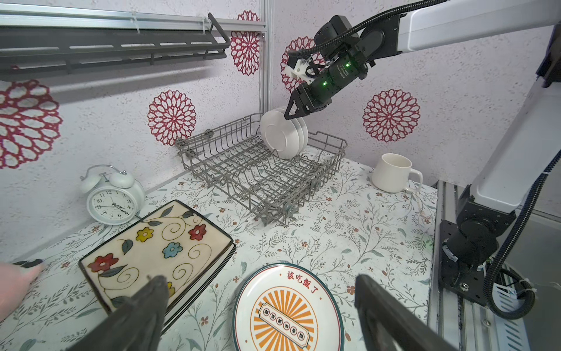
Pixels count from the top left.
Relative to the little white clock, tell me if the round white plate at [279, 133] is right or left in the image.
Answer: right
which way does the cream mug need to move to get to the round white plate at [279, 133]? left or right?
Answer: left
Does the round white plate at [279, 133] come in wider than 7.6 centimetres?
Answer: yep
